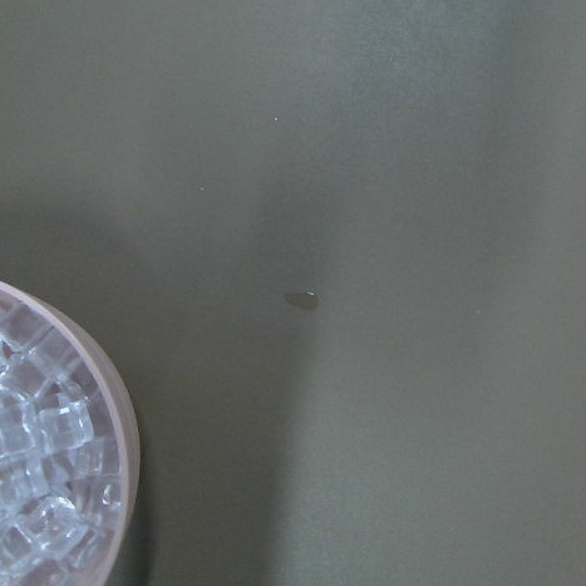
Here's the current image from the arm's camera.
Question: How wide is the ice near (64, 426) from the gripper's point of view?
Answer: I'd put it at 2.5cm.

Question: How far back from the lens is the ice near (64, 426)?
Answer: About 30.9cm from the camera.

